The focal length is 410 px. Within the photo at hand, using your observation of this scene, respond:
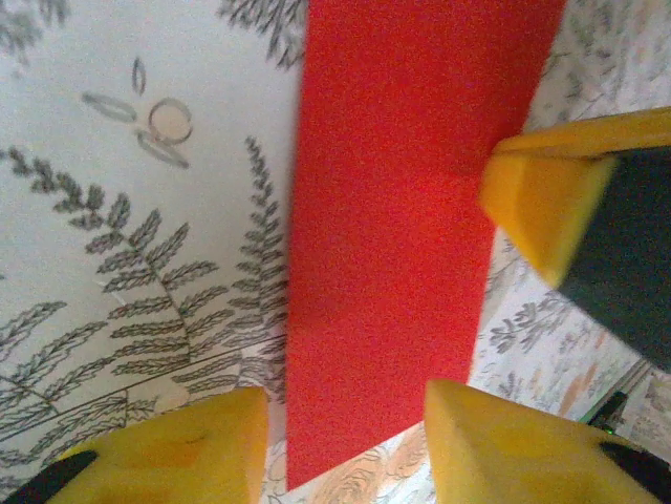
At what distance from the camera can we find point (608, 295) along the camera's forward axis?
0.10 metres

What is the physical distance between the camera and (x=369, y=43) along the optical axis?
9.3cm

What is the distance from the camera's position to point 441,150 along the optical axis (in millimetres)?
121

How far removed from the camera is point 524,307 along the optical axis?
20.7cm

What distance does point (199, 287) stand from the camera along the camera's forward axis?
0.281 ft

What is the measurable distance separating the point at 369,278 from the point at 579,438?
0.07 metres

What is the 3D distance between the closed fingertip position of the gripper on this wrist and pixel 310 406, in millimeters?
30

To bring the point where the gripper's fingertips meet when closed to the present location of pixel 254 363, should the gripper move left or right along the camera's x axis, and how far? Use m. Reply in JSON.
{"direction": "left", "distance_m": 0.023}

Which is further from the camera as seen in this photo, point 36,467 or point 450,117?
point 450,117

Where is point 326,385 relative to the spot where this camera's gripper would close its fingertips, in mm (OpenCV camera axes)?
(-6, 5, 27)

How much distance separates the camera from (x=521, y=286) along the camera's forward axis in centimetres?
19.6

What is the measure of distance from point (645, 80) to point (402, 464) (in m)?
0.24

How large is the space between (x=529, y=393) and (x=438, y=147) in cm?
20.6

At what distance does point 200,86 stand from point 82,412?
6.5 cm

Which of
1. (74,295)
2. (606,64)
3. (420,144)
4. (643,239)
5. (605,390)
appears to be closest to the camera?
(74,295)

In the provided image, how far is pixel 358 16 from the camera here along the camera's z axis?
0.09 m

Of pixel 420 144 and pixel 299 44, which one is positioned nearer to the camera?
pixel 299 44

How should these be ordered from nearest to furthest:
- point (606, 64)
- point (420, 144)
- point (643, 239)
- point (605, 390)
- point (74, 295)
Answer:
point (74, 295)
point (643, 239)
point (420, 144)
point (606, 64)
point (605, 390)

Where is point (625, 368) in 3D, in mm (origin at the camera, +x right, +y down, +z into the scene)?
(331, 133, 468)

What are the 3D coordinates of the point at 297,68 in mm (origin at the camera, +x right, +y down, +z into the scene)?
(-9, -38, 85)

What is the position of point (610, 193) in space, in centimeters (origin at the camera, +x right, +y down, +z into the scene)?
(6.2, -1.3, 9.2)

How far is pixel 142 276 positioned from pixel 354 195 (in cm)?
5.3

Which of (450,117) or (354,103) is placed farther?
(450,117)

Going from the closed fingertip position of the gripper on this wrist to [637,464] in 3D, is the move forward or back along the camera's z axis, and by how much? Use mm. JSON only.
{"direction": "back", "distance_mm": 36}

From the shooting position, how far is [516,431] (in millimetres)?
71

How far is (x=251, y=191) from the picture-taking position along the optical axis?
0.285 feet
